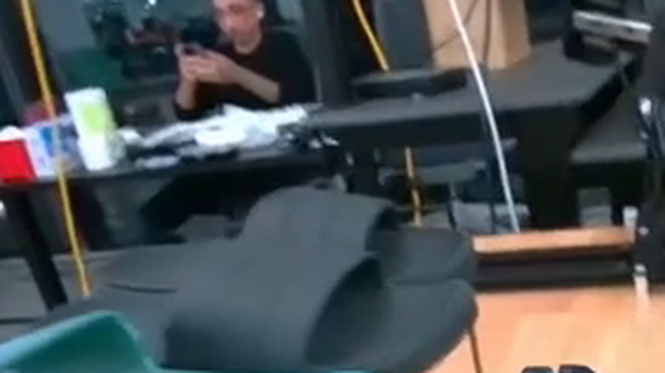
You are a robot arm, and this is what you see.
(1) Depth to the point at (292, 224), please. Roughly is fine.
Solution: 429 mm
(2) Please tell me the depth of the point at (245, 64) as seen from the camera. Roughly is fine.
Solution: 3006 mm
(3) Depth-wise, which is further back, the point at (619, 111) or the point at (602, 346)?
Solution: the point at (619, 111)
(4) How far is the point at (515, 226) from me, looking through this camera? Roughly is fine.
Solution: 1089 mm
